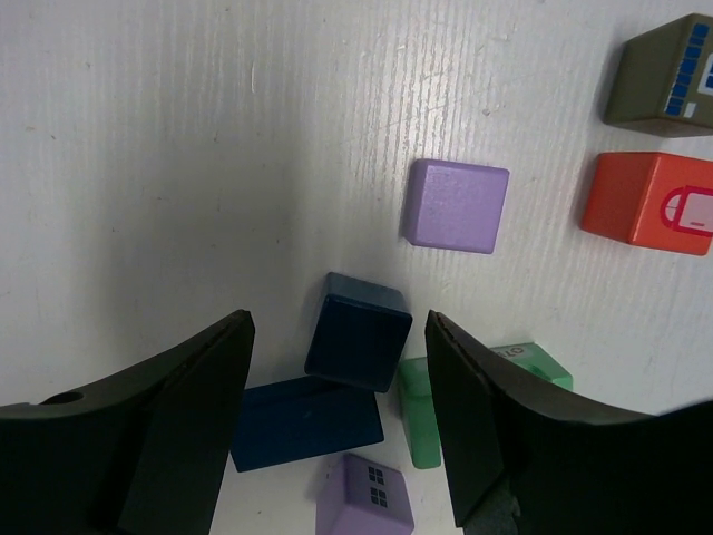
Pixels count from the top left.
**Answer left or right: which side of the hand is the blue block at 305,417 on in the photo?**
left

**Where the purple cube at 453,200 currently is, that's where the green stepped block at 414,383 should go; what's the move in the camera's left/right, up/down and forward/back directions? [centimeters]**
1.2 centimetres right, then 6.5 centimetres up, then 1.1 centimetres back

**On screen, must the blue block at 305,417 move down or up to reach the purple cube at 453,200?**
up

